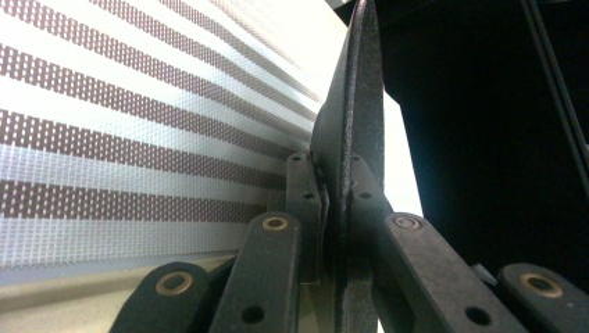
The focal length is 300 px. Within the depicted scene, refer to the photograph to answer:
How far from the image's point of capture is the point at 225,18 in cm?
19.8

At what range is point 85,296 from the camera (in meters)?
0.097

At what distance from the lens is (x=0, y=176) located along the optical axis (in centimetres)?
9.0

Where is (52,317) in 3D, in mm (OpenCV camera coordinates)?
(-73, 45, 90)

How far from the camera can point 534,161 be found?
3.341ft

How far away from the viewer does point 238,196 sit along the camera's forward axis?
0.171 m

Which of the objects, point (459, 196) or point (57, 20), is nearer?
point (57, 20)

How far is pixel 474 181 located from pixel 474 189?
3.1cm

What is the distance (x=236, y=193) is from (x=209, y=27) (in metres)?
0.103

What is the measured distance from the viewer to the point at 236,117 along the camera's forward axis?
18.5cm

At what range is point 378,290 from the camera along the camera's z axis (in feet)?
0.246

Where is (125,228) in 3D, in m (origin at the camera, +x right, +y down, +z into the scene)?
(-0.066, 0.024, 0.117)

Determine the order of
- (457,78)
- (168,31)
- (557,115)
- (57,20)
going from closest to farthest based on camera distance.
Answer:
(57,20) < (168,31) < (557,115) < (457,78)

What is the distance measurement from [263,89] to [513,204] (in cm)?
114.1

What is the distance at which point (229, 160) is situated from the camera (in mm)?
171

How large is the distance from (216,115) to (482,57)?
1293 mm

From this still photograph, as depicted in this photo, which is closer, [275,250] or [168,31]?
[275,250]
